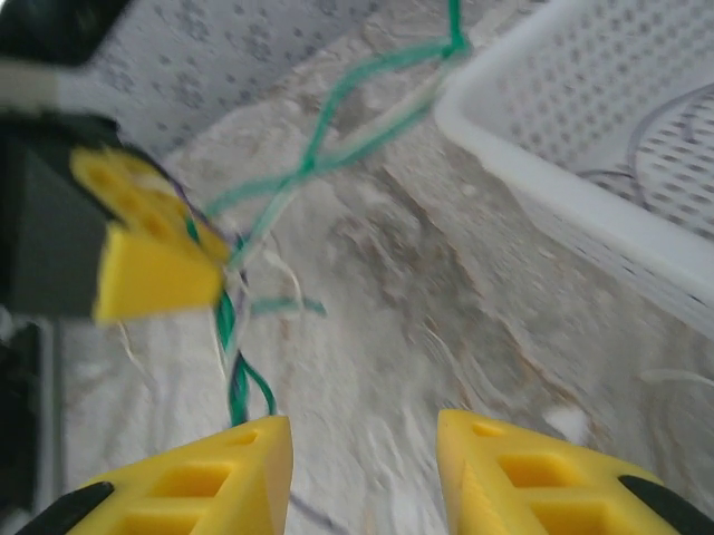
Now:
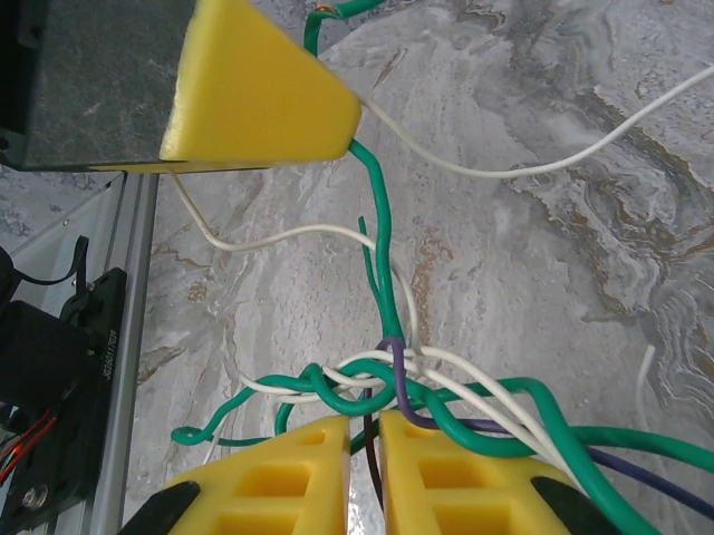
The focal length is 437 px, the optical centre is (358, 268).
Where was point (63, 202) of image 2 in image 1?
out of view
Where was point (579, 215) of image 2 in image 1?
[373, 246]
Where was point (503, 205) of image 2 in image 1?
[332, 244]
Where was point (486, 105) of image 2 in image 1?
[322, 176]
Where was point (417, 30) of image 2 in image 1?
[276, 118]
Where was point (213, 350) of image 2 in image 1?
[132, 372]
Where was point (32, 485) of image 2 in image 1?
moved
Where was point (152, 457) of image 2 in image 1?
[87, 459]
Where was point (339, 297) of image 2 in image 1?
hidden
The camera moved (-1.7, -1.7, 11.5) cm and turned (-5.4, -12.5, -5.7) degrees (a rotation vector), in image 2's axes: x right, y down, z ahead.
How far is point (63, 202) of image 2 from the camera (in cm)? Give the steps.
Same point in image 1: out of view, so can't triangulate
Depth ≈ 55.2 cm
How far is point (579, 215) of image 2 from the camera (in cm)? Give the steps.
Same point in image 1: (373, 246)
Lens distortion: small
Corrected for the turn = (373, 246) rotated by (5.4, 12.5, 5.7) degrees = (476, 209)
Shift in x = 476 − 579 = -103 px
Pixels from centre = 476 − 358 = 118 px
Depth = (focal length × move right − pixels from centre × move ahead) ÷ shift = (437 × (-1.7) − 118 × 11.5) ÷ (-103) = (-742.9 − 1357) ÷ (-103) = -2099.9 ÷ (-103) = 20.4 cm
